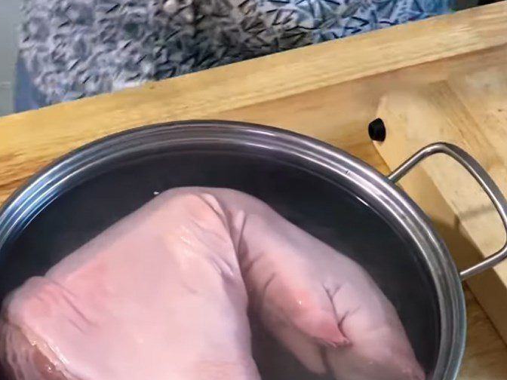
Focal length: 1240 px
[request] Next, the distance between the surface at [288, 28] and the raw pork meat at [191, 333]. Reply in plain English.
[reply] The surface at [288, 28] and the raw pork meat at [191, 333] sit about 40.5 centimetres from each other.
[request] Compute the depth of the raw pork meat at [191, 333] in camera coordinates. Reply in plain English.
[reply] Looking through the camera, the raw pork meat at [191, 333] is about 74.4 centimetres away.
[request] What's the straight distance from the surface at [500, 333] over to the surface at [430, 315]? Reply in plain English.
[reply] The surface at [430, 315] lies at a distance from the surface at [500, 333] of about 9.5 centimetres.
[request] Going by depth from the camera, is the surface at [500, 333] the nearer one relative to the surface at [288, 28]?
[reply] Yes
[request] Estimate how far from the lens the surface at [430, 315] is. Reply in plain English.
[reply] The z-distance from the camera to the surface at [430, 315] is 75.8 centimetres.
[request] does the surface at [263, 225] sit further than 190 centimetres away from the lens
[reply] No
